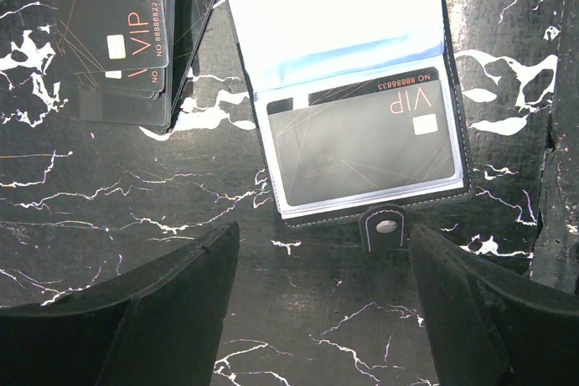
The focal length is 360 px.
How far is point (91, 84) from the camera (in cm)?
18.1
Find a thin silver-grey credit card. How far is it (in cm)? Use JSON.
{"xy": [362, 134], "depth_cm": 17.8}
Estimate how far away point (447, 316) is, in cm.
10.3
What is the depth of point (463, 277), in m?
0.091
